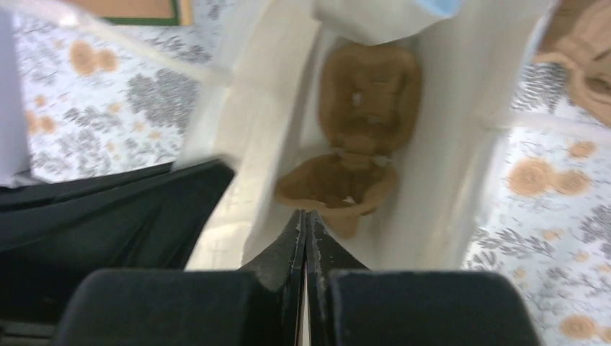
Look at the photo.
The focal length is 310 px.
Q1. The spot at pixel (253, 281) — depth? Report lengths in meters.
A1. 0.035 meters

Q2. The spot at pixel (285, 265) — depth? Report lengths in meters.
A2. 0.081 meters

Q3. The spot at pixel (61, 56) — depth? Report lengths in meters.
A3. 0.452 meters

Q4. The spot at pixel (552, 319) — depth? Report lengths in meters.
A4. 0.407 meters

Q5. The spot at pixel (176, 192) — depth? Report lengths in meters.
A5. 0.131 meters

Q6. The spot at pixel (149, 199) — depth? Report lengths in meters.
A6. 0.124 meters

